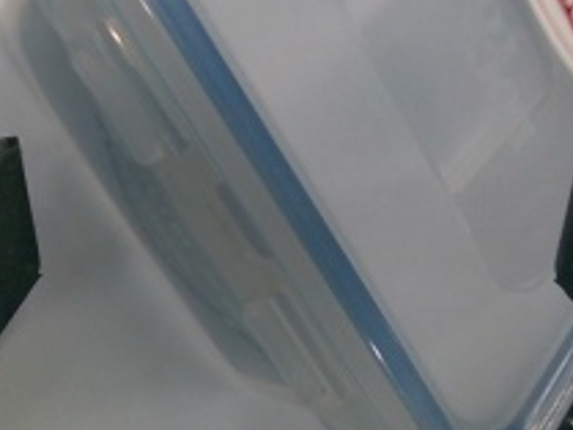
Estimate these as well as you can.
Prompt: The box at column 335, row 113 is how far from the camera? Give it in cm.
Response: 8.4 centimetres

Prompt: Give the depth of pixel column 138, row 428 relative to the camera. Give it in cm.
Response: 13.3 centimetres

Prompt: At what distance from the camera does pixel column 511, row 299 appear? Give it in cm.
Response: 10.2 centimetres

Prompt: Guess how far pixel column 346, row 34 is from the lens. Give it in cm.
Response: 8.5 centimetres

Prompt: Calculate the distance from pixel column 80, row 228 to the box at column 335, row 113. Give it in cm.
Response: 7.1 centimetres

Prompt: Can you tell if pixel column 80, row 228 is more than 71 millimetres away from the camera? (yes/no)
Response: yes

